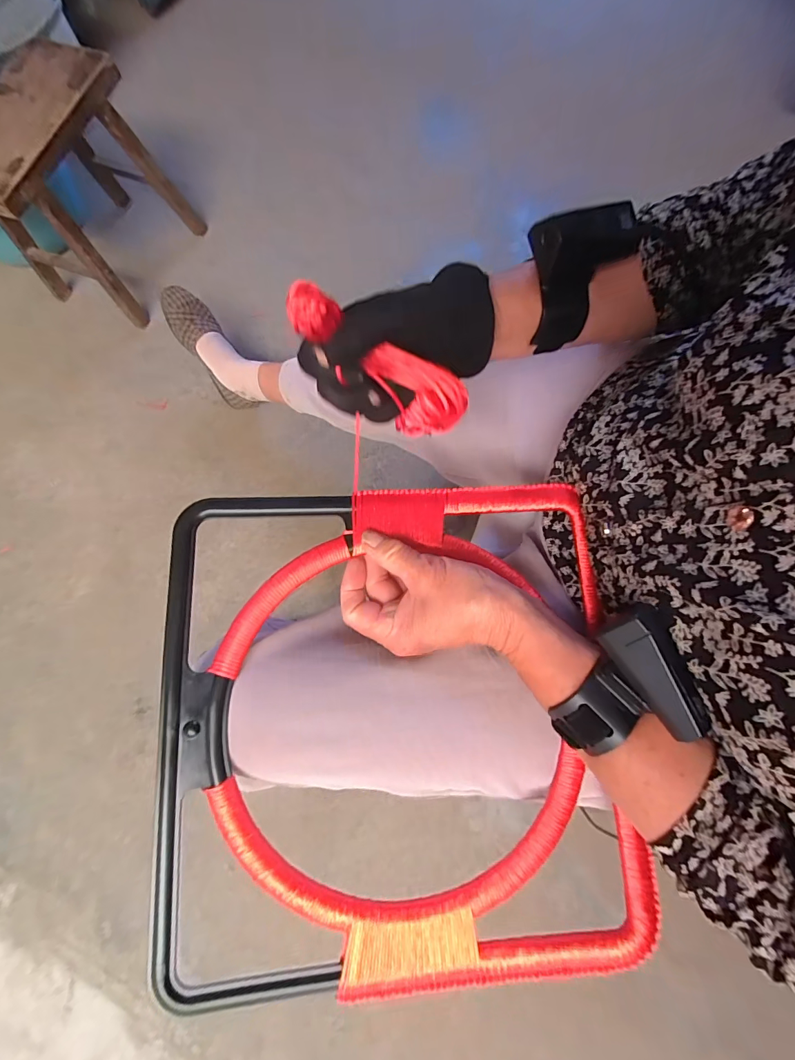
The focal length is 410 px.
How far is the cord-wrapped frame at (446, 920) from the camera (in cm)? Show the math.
Endpoints: (397, 491), (397, 997)
Physical size: about 35.9 cm
Size in the image = 997 - 491 = 506 px
Distance = focal length * physical size / size in the image = 410 * 35.9 / 506 = 29.1 cm
